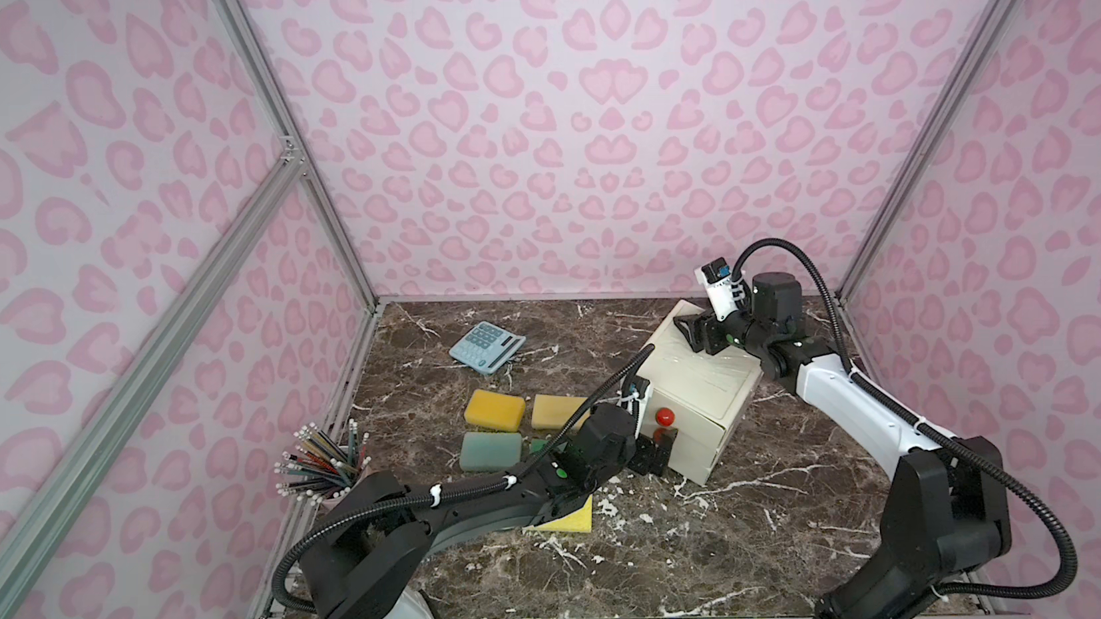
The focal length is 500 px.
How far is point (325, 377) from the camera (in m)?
1.095
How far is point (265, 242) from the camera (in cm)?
89.2
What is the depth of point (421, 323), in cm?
119.2
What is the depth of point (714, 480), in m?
0.928
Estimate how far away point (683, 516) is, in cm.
88.6
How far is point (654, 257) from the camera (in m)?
1.192
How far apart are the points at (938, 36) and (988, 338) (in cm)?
51.6
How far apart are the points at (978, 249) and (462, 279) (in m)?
1.059
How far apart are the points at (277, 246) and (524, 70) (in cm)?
55.8
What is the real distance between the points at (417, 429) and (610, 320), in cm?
49.5
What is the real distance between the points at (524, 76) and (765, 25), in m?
0.417
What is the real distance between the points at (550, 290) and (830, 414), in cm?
79.9
